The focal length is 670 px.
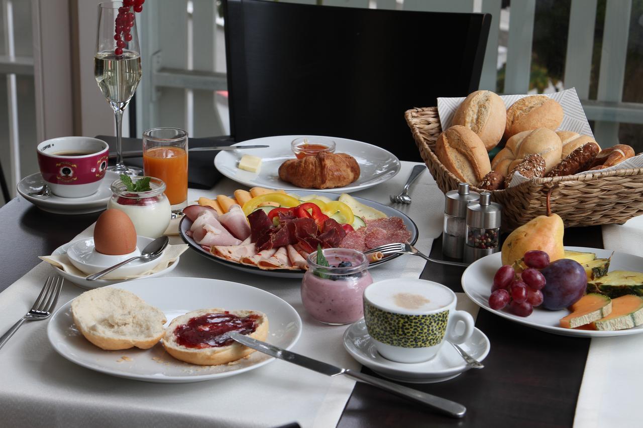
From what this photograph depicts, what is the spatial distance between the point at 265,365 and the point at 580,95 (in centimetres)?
250

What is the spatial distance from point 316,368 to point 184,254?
18.9 inches

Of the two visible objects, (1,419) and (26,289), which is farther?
(26,289)

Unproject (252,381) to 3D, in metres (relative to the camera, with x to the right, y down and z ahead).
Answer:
(-0.08, 0.20, 0.78)

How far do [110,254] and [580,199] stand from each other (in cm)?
81

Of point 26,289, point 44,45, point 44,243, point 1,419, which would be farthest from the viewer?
point 44,45

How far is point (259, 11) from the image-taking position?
2.18m

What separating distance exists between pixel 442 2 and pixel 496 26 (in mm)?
253

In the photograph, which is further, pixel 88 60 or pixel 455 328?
pixel 88 60

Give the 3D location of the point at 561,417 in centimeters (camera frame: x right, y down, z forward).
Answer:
(26, 22, 73)

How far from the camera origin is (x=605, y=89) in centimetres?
286

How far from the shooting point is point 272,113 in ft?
7.47

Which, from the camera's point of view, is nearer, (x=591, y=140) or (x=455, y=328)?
(x=455, y=328)

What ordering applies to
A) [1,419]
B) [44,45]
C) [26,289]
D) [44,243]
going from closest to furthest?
[1,419], [26,289], [44,243], [44,45]

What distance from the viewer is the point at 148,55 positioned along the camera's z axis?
10.5 feet

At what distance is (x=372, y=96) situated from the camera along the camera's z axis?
224cm

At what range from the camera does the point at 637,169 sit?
114cm

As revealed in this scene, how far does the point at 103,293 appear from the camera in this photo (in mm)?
900

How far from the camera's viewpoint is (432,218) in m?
1.39

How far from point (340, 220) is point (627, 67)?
212cm

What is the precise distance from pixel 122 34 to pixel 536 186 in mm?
921

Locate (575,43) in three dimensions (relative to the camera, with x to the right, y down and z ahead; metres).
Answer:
(1.08, -0.72, 2.82)

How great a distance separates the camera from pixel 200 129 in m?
3.40
